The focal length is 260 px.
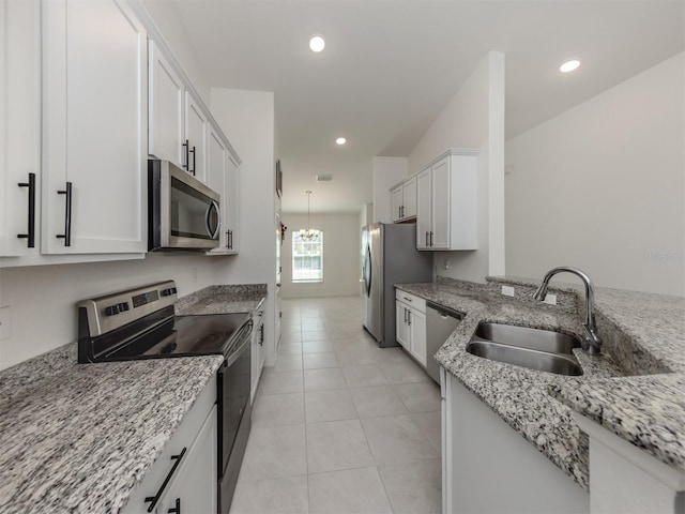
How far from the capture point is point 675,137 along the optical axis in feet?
7.88

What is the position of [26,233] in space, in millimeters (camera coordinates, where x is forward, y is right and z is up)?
(628, -760, 55)

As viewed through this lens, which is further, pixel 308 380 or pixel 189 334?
pixel 308 380

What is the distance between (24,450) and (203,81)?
9.95 ft

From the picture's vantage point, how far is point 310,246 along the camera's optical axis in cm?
851

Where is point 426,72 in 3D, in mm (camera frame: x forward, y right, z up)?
(2674, 859, 1888)

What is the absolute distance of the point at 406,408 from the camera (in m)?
2.22

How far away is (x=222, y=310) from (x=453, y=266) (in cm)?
261

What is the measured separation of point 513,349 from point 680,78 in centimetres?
321

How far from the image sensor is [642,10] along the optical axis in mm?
2004

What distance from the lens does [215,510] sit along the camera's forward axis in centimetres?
116

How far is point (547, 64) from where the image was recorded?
102 inches

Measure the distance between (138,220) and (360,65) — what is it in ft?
8.20

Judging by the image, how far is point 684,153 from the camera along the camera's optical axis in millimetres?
2340

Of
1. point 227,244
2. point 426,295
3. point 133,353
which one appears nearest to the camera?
point 133,353

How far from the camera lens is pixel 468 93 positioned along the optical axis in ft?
9.16

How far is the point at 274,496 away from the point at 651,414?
1.70 m

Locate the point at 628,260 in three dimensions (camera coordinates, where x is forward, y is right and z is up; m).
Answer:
(2.76, 3.03, -0.04)

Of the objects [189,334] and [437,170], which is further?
[437,170]

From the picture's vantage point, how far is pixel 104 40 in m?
0.88

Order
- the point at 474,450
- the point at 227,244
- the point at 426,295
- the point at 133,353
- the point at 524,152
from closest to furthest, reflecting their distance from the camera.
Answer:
the point at 474,450 < the point at 133,353 < the point at 227,244 < the point at 426,295 < the point at 524,152

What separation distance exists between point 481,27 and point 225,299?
326 cm
